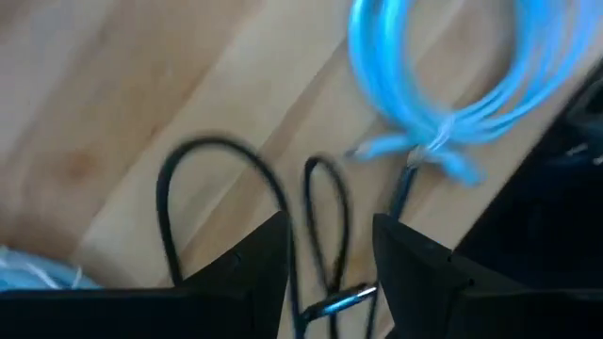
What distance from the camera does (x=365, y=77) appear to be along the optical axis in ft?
0.561

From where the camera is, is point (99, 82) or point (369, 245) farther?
point (369, 245)

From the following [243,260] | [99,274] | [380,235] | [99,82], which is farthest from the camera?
[99,274]

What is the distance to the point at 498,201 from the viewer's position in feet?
0.850

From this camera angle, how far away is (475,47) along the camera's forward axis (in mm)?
198

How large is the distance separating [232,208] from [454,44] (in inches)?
6.71

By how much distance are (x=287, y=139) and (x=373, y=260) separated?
120 millimetres

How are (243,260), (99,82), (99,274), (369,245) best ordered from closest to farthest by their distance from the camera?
(243,260) < (99,82) < (99,274) < (369,245)

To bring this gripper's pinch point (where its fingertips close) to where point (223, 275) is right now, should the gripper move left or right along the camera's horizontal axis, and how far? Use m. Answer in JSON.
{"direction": "left", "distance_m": 0.027}

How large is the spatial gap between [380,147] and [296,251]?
8.6cm

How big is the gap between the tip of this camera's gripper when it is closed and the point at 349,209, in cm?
9.7

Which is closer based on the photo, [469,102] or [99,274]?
[99,274]

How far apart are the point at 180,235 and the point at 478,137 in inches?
8.08

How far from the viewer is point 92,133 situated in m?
0.135

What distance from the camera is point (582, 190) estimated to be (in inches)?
10.02

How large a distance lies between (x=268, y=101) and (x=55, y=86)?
91 mm

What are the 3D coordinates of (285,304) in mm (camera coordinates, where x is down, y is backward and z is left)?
(92, -211, 13)

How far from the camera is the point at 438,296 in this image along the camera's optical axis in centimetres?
6.4

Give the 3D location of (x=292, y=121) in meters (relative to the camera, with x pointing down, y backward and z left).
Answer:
(-0.029, -0.168, 0.006)

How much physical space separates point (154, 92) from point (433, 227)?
0.216 m

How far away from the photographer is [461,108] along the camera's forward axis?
0.209 meters

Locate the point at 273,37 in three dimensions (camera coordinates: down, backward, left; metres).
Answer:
(-0.067, -0.150, 0.015)

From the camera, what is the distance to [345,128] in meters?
0.182

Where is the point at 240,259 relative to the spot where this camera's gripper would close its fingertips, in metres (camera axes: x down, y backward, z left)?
(0.001, 0.039, 0.025)

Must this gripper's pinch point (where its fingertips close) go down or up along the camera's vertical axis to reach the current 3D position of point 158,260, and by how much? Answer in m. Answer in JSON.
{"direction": "down", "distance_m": 0.029}

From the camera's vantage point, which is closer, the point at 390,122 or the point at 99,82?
the point at 99,82

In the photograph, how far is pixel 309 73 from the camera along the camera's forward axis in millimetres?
163
